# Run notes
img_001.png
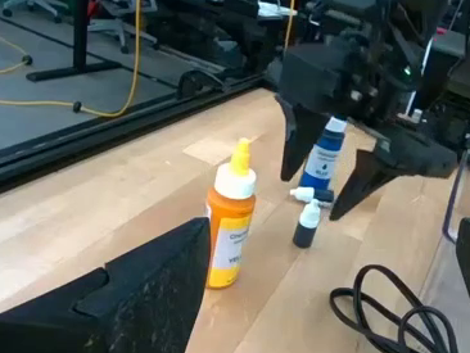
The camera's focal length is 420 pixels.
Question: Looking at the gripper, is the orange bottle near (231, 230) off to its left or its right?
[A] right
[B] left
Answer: B

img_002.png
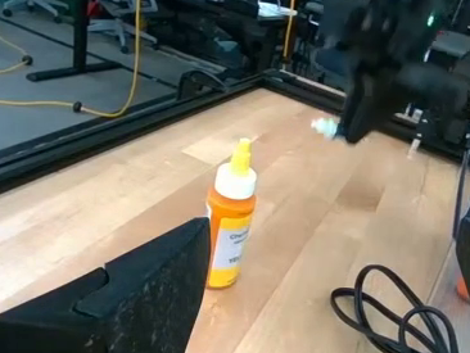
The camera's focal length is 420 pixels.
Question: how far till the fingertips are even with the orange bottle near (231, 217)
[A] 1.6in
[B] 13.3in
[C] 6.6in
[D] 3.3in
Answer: C

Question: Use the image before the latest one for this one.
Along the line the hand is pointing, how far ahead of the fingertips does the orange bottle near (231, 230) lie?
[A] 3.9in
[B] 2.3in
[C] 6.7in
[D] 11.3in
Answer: C

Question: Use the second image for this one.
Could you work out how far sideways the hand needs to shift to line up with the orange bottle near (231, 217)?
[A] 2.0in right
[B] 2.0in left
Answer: B

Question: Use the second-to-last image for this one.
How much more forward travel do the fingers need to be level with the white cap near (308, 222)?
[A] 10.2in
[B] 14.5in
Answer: A

